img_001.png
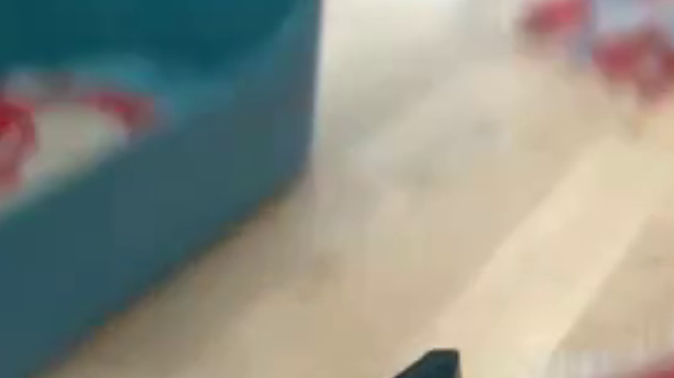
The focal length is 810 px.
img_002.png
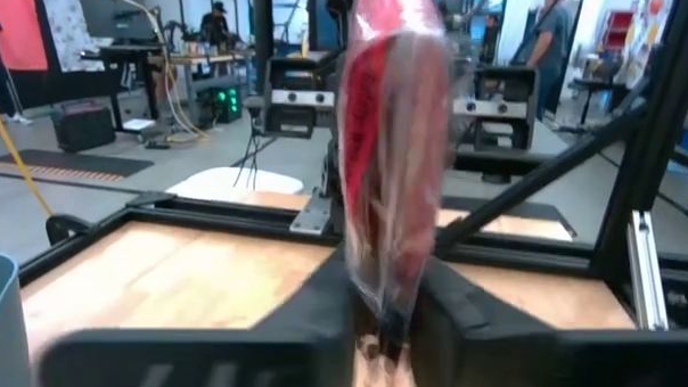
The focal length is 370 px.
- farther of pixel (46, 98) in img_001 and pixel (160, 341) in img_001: Pixel (46, 98) in img_001.
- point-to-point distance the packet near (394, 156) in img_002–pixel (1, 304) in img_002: 341 millimetres.
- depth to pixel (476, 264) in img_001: 330 millimetres.
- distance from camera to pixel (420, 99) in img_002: 62 millimetres.
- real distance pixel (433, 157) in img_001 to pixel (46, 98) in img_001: 182 millimetres.
